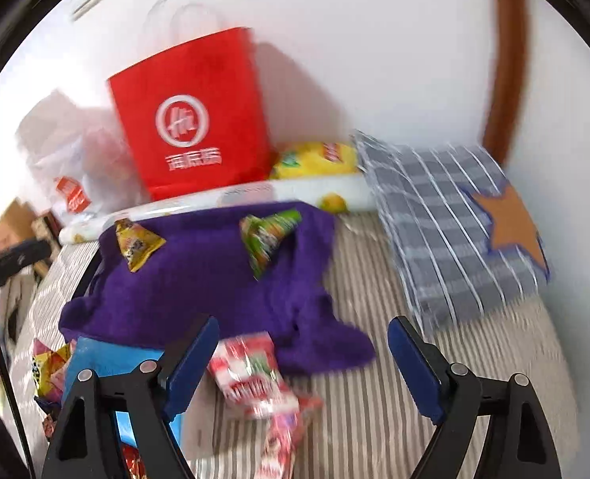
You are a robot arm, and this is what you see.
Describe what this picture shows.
An open gripper is over a striped surface with a purple cloth, scattered snack packets, a grey checked cloth with a star on it, and shopping bags by a white wall.
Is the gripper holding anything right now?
No, its jaws are open and nothing is held between them.
which is deeper the red-and-white wrapper near <251, 375> or pixel <204, 289>
pixel <204, 289>
Which is closer to where the photo was taken from, the striped bedding near <377, 379> or pixel <452, 132>?
the striped bedding near <377, 379>
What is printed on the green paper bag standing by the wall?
The bag is red, with a white circular logo and white lettering.
